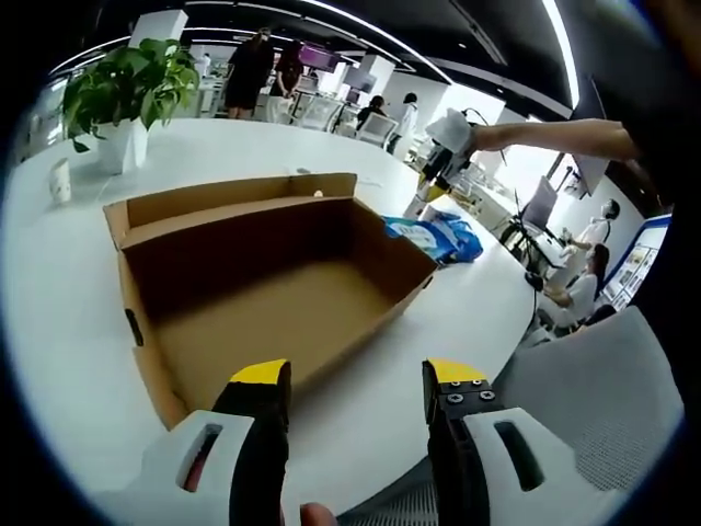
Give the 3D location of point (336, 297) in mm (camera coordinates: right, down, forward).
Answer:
(-28, 46, 287)

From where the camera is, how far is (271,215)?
227 millimetres

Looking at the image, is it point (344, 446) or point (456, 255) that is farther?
point (456, 255)

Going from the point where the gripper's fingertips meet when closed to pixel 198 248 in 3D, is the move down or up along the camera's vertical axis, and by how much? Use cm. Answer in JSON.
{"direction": "up", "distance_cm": 6.2}

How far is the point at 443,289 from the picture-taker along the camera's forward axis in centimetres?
39.7

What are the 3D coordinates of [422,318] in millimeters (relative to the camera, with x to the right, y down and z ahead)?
(92, 84, 322)

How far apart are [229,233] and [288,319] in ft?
0.36

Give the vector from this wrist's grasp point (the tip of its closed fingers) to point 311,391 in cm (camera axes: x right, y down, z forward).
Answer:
(-4.2, 7.2, 6.5)

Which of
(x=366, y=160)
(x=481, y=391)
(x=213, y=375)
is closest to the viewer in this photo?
(x=481, y=391)

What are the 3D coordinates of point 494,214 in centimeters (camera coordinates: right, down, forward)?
(138.6, -47.6, 204.6)

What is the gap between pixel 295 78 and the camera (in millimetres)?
2057

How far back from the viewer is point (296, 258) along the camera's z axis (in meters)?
0.30

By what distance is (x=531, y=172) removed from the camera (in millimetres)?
3556

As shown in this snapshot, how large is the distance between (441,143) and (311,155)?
462 mm

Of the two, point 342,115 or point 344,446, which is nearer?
point 344,446

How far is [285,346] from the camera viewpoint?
0.21 metres

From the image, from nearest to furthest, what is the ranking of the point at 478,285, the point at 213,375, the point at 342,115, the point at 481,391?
the point at 481,391 < the point at 213,375 < the point at 478,285 < the point at 342,115

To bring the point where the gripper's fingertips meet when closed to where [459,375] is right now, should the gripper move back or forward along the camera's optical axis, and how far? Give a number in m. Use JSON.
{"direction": "back", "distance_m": 0.035}

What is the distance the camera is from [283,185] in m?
0.38

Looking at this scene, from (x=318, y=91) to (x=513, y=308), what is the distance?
12.440ft

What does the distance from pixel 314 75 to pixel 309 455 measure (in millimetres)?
4014

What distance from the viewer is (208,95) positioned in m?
2.00

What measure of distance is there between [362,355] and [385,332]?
50 millimetres

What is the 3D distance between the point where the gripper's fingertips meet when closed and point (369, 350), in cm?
13.7

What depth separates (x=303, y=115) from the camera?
218.6 centimetres

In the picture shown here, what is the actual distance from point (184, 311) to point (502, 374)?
1.537 feet
